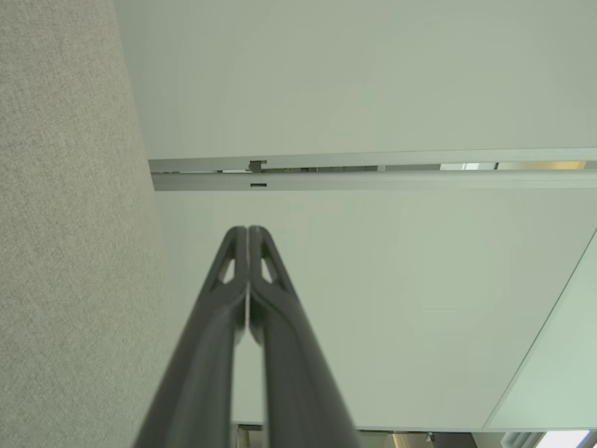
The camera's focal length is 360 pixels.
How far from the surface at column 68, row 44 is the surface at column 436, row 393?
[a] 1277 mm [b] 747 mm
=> a
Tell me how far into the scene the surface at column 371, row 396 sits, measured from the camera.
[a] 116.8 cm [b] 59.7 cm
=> a
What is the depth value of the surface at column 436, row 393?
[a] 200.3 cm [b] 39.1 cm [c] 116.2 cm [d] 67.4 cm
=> c
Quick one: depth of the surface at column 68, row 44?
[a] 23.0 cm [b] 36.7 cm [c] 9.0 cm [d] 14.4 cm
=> a
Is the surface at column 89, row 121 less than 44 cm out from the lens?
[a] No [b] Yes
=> b
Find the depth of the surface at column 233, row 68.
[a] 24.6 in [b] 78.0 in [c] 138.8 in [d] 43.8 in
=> a
